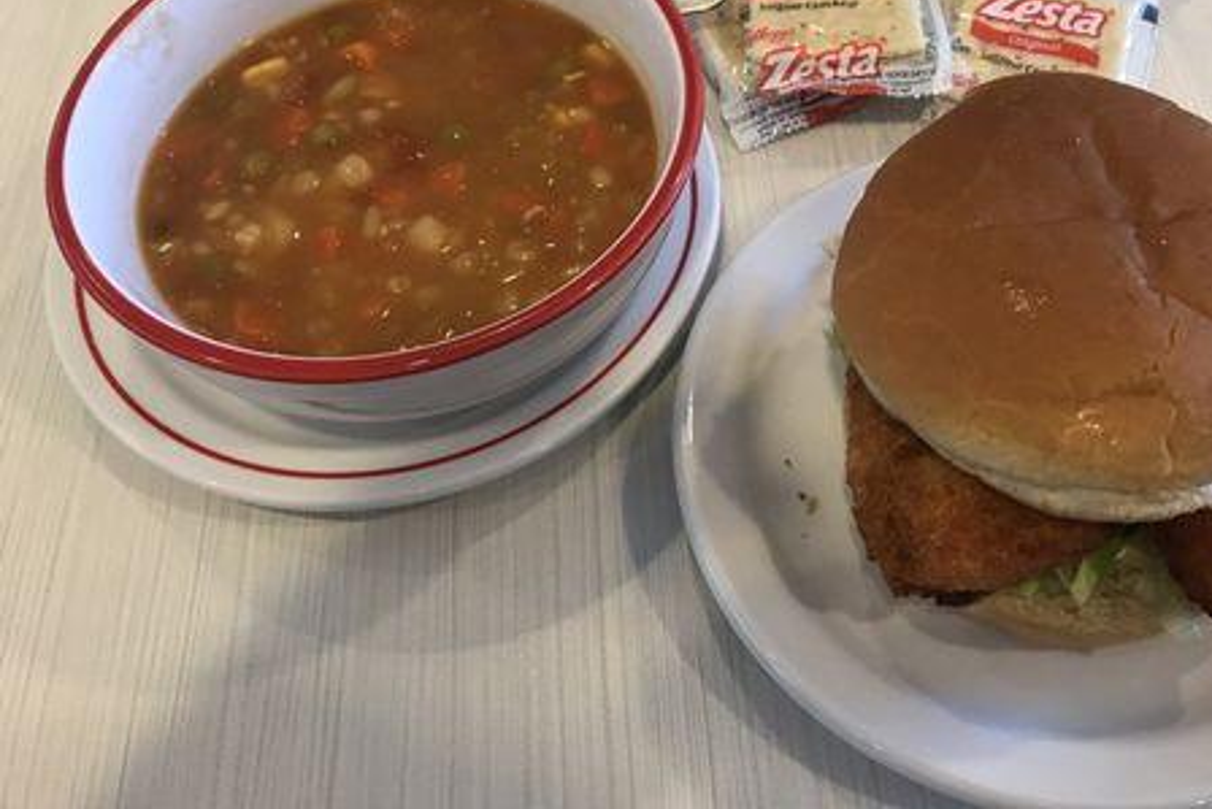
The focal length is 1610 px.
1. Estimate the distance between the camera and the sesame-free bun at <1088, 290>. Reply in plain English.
It's roughly 34.7 centimetres from the lens.
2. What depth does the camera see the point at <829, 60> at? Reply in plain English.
Roughly 45.7 centimetres from the viewpoint.
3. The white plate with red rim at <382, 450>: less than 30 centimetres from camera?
no
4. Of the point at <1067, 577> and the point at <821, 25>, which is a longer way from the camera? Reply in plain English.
Looks like the point at <821, 25>.
